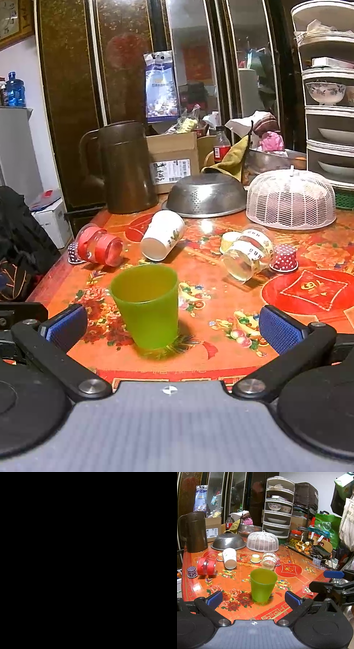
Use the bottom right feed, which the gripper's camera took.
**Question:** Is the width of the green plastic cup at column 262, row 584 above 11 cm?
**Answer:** no

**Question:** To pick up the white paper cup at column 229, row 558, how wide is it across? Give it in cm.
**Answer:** 5.7 cm

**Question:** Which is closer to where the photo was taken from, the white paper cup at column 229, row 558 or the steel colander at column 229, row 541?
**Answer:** the white paper cup

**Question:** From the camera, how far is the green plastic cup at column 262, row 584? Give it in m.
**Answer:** 0.241 m

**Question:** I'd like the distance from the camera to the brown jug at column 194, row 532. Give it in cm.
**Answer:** 50.8 cm

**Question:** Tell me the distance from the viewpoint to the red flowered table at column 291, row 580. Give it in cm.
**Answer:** 39.7 cm

